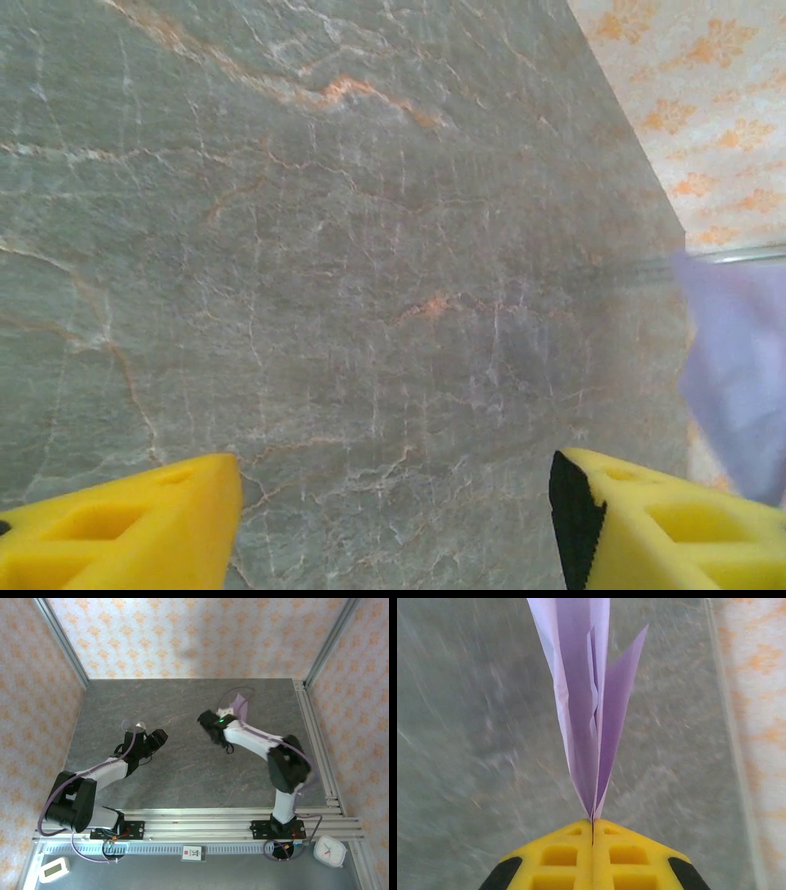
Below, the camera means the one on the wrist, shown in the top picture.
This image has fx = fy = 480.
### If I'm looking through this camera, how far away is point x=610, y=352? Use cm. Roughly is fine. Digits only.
44

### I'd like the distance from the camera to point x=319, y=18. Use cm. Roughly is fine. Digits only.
21

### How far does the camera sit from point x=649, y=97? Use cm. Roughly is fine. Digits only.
52

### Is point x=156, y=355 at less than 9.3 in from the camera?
yes

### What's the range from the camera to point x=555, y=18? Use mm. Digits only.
414

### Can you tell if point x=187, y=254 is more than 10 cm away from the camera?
yes

